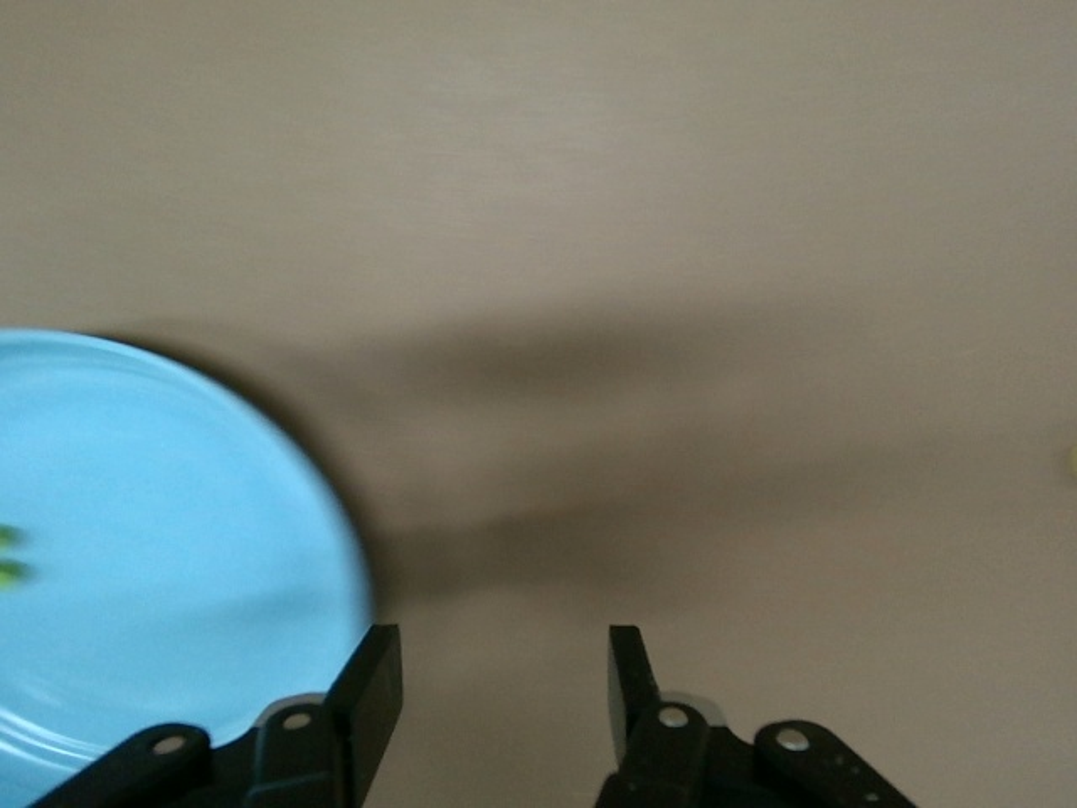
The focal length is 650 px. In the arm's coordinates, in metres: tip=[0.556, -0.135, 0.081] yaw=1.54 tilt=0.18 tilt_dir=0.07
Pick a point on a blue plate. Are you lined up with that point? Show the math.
Blue plate: at (185, 573)
Where the gripper would land: (511, 512)
Gap right in the image ≈ -0.125 m
Gap up in the image ≈ -0.018 m
Image right, in the arm's axes = (cos(yaw), sin(yaw)) = (cos(1.54), sin(1.54)) = (0.031, 1.000)
Image up, in the arm's axes = (-sin(yaw), cos(yaw)) = (-1.000, 0.031)
Move = gap right · image right + gap up · image up = -0.125 · (0.031, 1.000) + (-0.018) · (-1.000, 0.031) = (0.014, -0.126) m
Target = tip + move = (0.556, -0.135) + (0.014, -0.126) = (0.570, -0.261) m
Length of the move = √(0.014² + (-0.126)²) = 0.127 m
Lined up (within 0.02 m)? 0.127 ≥ 0.02, so no
